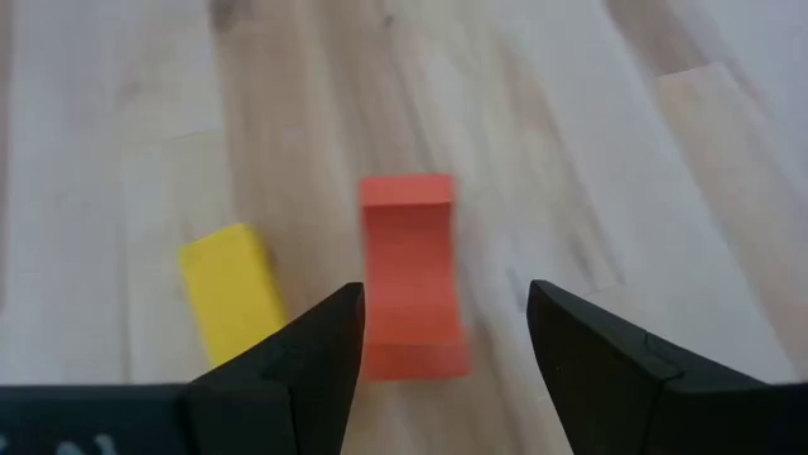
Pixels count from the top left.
**How far forward of the tool tip is the orange block seen at (417, 346), along the tool axis? (in mm) Roughly is fine. Return JSON.**
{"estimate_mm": 11}

**Tell me whether the yellow block seen at (231, 285) sits left of the fingers. Return JSON.**
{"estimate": true}

**Robot, how far forward along the approach axis is the yellow block seen at (231, 285) from your fingertips? (in mm) Roughly is fine. Return JSON.**
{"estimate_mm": 21}

**how much do we translate the arm in the plane normal to the approach direction to target the orange block seen at (417, 346)
(in mm) Roughly is fine. Return JSON. Positive means left and up.**
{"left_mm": 8, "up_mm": -23}

